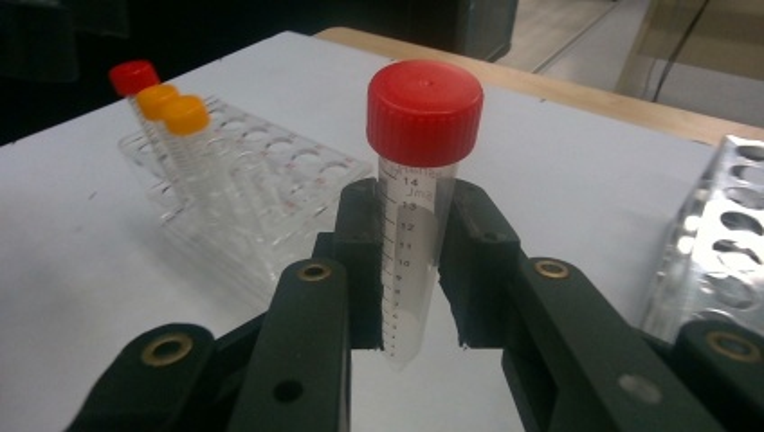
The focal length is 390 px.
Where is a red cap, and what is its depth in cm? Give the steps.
Pixel: (426, 94)
Edges: (368, 114), (480, 114)
Apparent size = 480 - 368 = 112 px
Physical size: about 1.8 cm
Distance = focal length * physical size / apparent size = 390 * 1.8 / 112 = 6.3 cm
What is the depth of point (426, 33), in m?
1.482
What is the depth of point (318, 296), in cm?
6.3
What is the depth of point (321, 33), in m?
0.639
